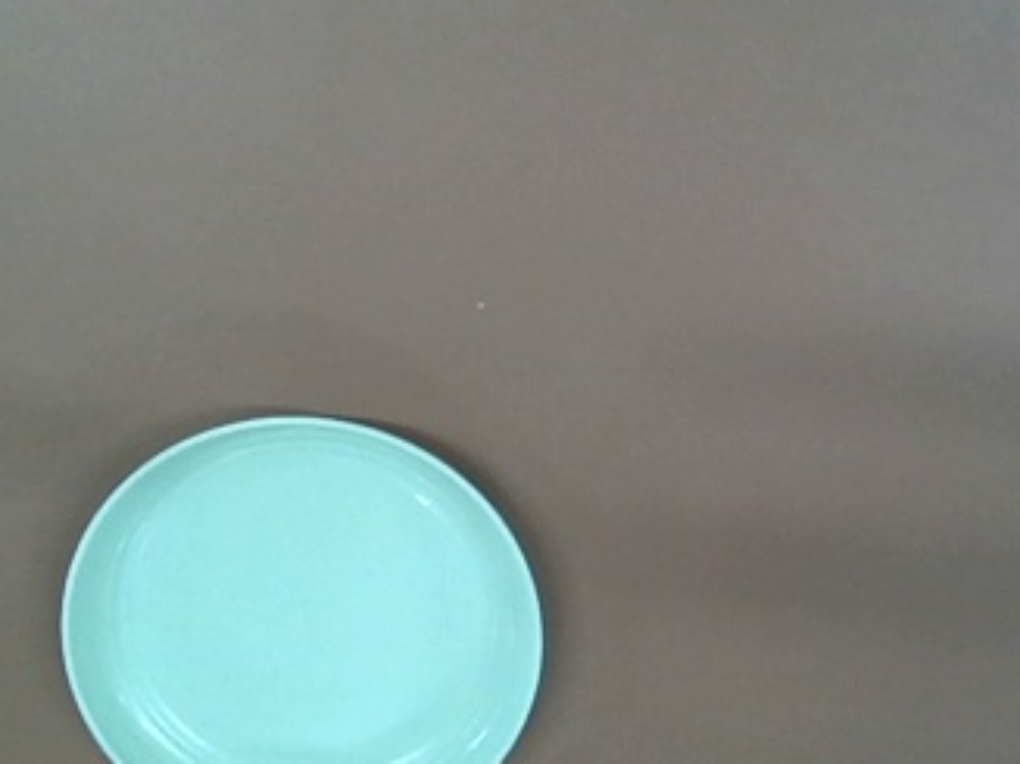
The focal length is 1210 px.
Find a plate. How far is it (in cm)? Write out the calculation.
Location: (304, 631)
Edges: (63, 634), (541, 634)
Size in the image = 541 - 63 = 478 px
True size ≈ 19.8 cm
Depth = focal length × true size / size in the image = 1210 × 19.8 / 478 = 50.1 cm
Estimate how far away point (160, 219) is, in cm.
48.0
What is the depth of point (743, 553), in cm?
51.9
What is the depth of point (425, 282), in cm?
48.8
